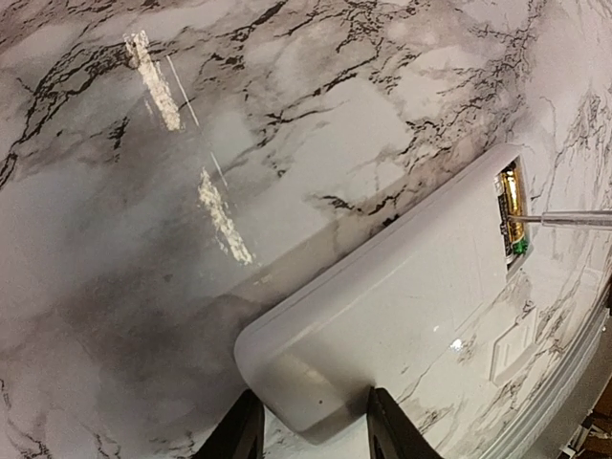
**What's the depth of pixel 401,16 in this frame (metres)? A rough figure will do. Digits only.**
0.09

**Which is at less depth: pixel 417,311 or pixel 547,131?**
pixel 417,311

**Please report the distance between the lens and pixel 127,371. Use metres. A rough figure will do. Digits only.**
0.08

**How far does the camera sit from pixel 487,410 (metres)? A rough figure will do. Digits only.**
0.17

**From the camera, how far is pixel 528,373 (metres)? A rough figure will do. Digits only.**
0.19

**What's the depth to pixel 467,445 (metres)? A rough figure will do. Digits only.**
0.18

